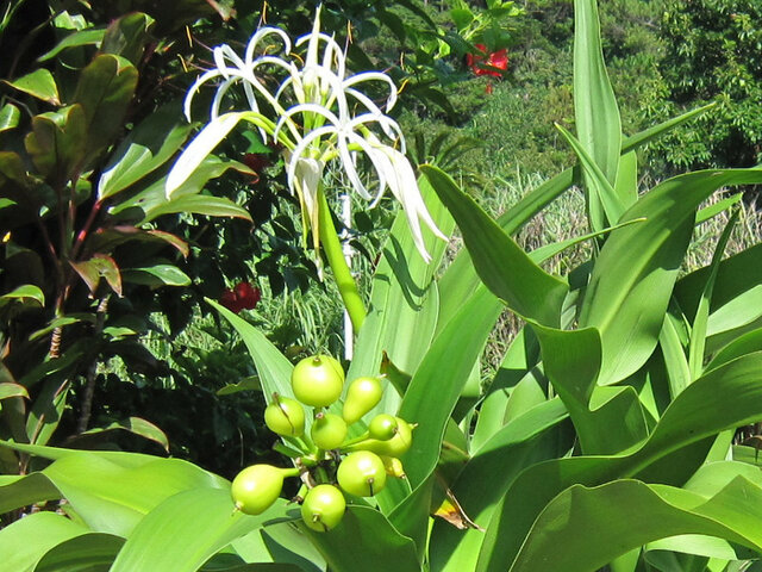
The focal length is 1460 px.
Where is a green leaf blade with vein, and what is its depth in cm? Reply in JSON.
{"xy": [501, 257], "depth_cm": 134.9}
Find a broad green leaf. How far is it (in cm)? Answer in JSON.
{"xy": [526, 211], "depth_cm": 155.7}
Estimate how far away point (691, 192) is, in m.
1.416
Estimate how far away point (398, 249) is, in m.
1.557
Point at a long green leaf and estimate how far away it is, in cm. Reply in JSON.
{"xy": [403, 297], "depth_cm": 153.1}
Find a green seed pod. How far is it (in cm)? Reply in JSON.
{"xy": [389, 443], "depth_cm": 125.6}
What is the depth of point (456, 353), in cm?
139.4
